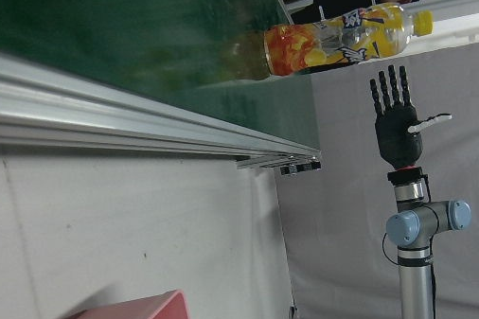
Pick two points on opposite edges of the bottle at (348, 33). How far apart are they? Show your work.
Real size ≈ 6.6 cm
Endpoints: (344, 14), (354, 61)
Size in pixels = sqrt((354 - 344)^2 + (61 - 14)^2) = 48 px
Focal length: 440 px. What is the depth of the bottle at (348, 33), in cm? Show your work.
Distance from the camera = focal length * real size / size in pixels = 440 * 6.6 / 48 = 60.5 cm
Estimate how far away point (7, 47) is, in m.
0.141
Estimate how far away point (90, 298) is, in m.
0.474
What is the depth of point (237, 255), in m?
1.000
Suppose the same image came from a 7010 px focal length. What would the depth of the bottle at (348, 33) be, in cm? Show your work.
Distance from the camera = focal length * real size / size in pixels = 7010 * 6.6 / 48 = 963.9 cm
